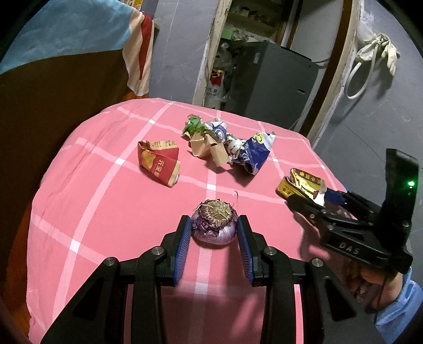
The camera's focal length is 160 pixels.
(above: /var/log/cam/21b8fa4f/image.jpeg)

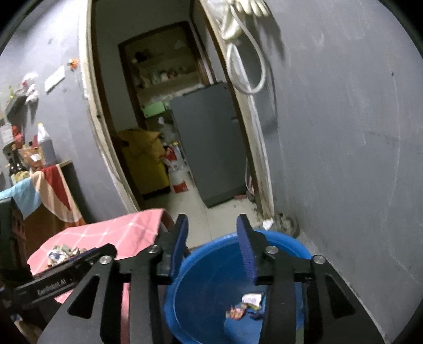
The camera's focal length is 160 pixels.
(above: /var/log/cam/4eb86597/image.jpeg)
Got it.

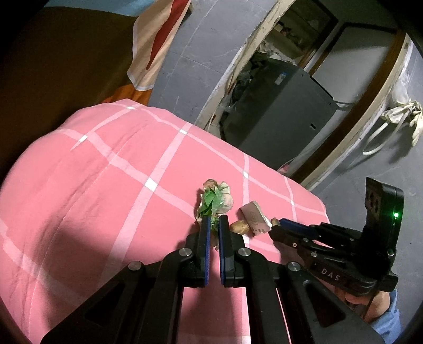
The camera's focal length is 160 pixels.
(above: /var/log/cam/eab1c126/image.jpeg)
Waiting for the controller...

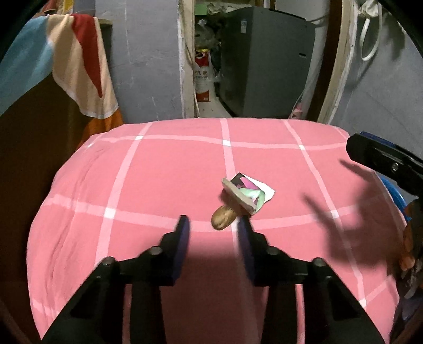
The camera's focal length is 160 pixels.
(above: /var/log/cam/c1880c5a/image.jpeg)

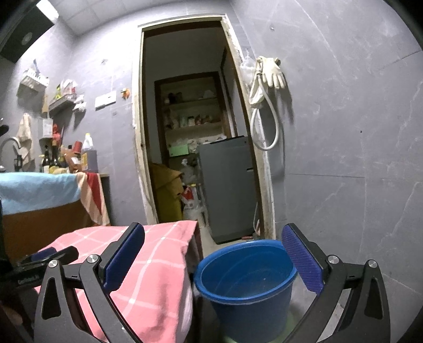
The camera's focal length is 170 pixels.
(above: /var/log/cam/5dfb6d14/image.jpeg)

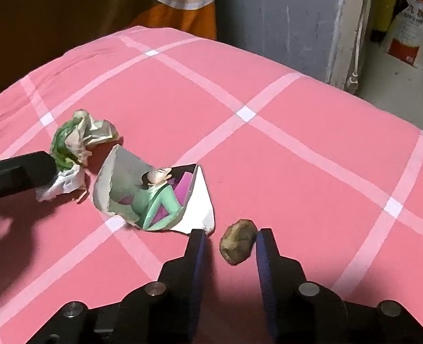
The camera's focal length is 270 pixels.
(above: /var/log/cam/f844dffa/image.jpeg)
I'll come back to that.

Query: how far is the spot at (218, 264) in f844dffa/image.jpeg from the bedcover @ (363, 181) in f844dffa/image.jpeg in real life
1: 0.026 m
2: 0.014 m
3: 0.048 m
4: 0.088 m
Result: 4: 0.088 m
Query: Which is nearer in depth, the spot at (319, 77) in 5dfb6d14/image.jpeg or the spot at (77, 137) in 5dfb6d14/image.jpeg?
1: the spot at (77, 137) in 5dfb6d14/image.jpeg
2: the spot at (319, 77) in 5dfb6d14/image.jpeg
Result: 2: the spot at (319, 77) in 5dfb6d14/image.jpeg
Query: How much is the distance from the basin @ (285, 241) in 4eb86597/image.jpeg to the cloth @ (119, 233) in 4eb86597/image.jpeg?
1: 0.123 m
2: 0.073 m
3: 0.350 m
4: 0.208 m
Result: 3: 0.350 m
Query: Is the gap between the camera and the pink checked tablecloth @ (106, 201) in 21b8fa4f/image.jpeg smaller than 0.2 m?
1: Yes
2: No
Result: 1: Yes
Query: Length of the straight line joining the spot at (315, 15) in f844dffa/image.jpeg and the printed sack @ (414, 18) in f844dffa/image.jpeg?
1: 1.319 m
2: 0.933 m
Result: 2: 0.933 m
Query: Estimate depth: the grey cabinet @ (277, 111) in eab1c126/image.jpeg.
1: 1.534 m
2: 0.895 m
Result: 2: 0.895 m
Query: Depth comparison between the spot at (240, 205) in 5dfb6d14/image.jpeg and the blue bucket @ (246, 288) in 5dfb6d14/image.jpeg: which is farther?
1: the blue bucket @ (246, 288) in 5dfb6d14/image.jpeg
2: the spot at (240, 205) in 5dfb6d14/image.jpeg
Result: 2: the spot at (240, 205) in 5dfb6d14/image.jpeg
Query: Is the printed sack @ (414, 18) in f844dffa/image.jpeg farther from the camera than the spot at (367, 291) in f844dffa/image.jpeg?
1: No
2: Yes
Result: 2: Yes
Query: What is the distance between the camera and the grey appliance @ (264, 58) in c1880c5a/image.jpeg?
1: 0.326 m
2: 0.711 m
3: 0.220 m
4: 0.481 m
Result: 2: 0.711 m
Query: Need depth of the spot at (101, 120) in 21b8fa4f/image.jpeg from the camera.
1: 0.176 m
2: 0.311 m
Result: 1: 0.176 m
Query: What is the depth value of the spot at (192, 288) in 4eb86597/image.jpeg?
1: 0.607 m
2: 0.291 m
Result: 2: 0.291 m
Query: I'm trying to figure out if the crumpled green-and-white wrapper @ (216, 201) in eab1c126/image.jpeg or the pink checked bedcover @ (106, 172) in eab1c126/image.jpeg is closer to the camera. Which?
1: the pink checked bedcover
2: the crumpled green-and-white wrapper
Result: 1: the pink checked bedcover
